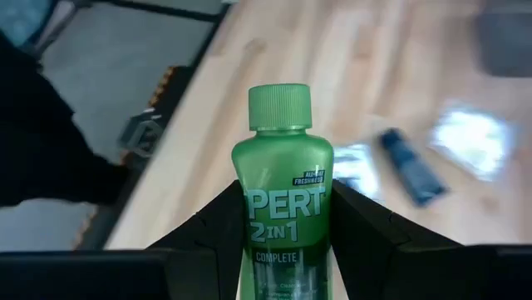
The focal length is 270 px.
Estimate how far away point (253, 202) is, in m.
0.090
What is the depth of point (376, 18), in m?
0.459
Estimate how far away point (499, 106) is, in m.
0.371
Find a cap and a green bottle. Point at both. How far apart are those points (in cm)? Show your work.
Cap: pixel (279, 101), depth ≈ 9.0 cm
Green bottle: pixel (281, 158), depth ≈ 8.8 cm
Gap across the image ≈ 1.9 cm
Depth gap = 9.0 - 8.8 = 0.2 cm
Straight-line distance = sqrt(gap across the image^2 + depth gap^2) = sqrt(1.9^2 + 0.2^2) = 1.9 cm
